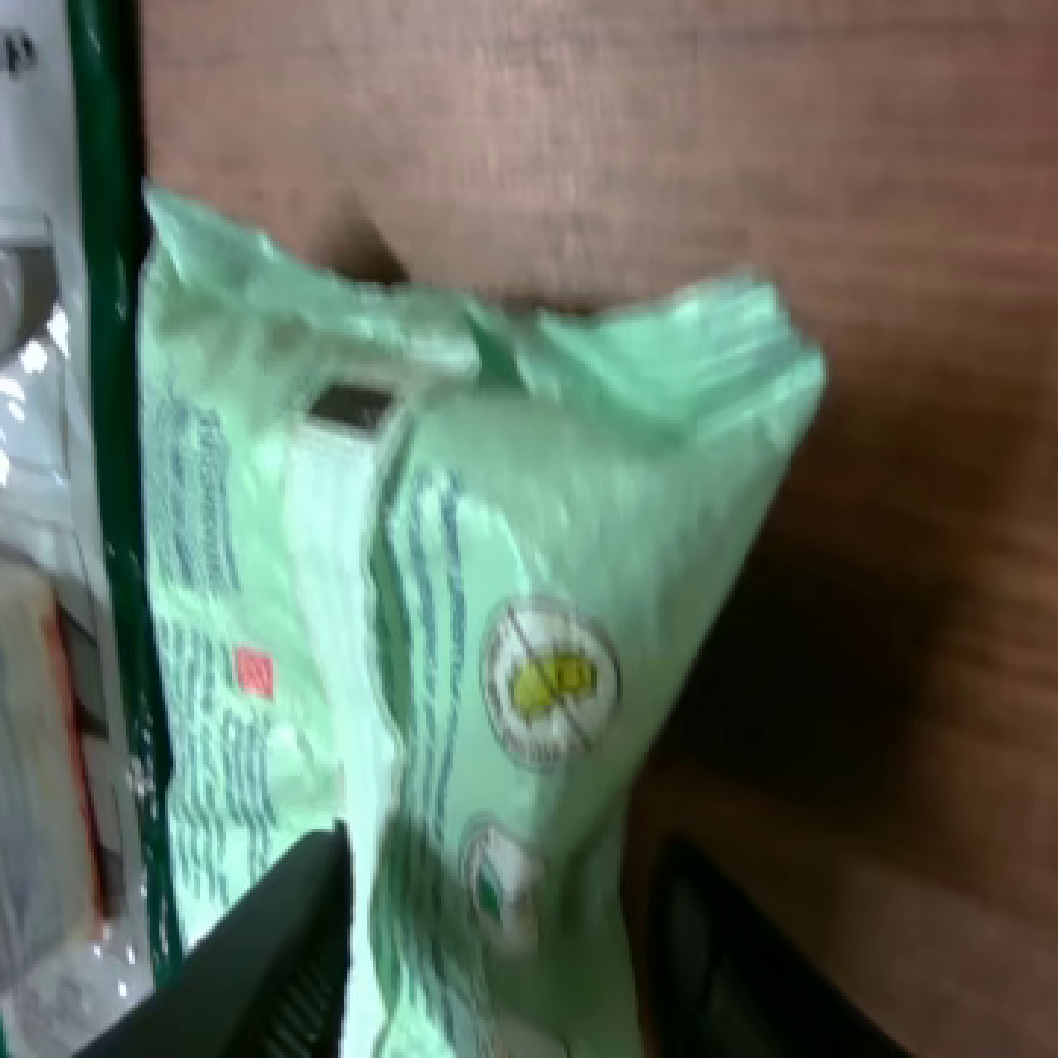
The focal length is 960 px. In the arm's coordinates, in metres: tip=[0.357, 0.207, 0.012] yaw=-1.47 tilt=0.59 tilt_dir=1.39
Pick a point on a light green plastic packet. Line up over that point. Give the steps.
Light green plastic packet: pixel (348, 518)
Where the gripper would land: (497, 875)
Offset right in the image ≈ -0.016 m
Offset up in the image ≈ 0.035 m
Image right, in the arm's axes = (cos(yaw), sin(yaw)) = (cos(-1.47), sin(-1.47)) = (0.101, -0.995)
Image up, in the arm's axes = (-sin(yaw), cos(yaw)) = (0.995, 0.101)
Move = offset right × image right + offset up × image up = -0.016 × (0.101, -0.995) + 0.035 × (0.995, 0.101) = (0.033, 0.019) m
Target = tip + move = (0.357, 0.207) + (0.033, 0.019) = (0.390, 0.226) m
Length of the move = √(0.033² + 0.019²) = 0.038 m
Lined up to begin with (within 0.02 m)? 0.038 ≥ 0.02, so no
